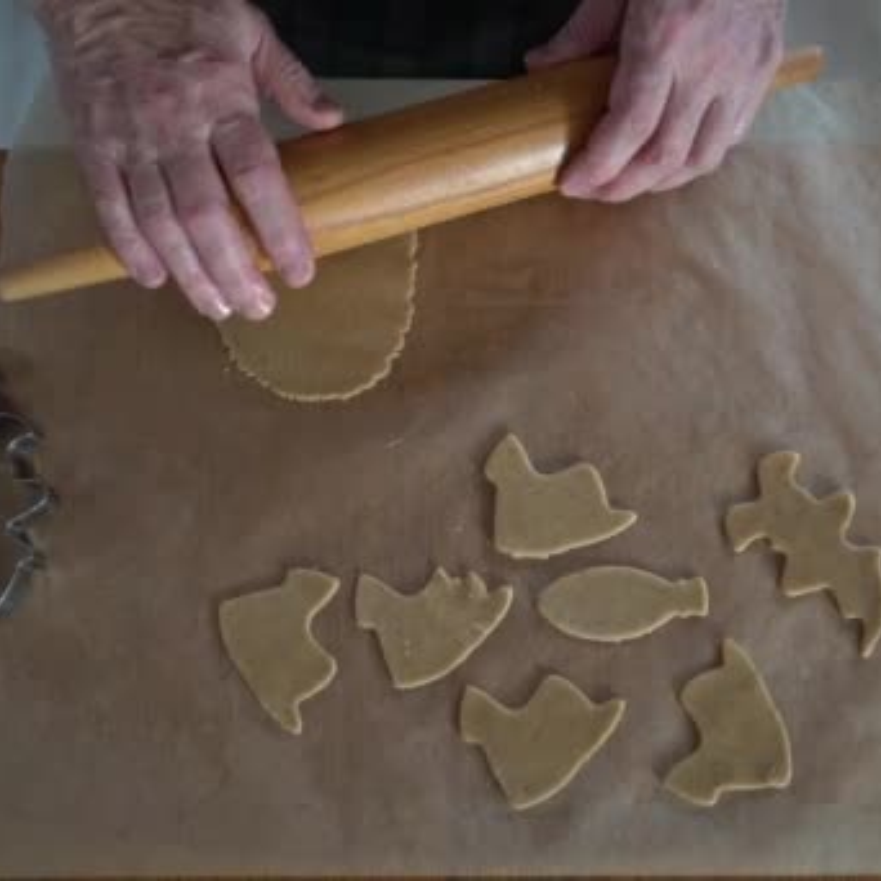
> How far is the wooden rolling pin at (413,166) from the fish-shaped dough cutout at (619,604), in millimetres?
Around 236 mm.
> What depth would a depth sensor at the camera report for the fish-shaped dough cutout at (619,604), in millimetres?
Around 794 mm.
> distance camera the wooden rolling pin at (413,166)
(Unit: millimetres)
Around 790 mm.
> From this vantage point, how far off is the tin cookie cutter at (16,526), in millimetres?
Around 807 mm.
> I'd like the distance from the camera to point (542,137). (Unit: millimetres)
Around 800 mm.
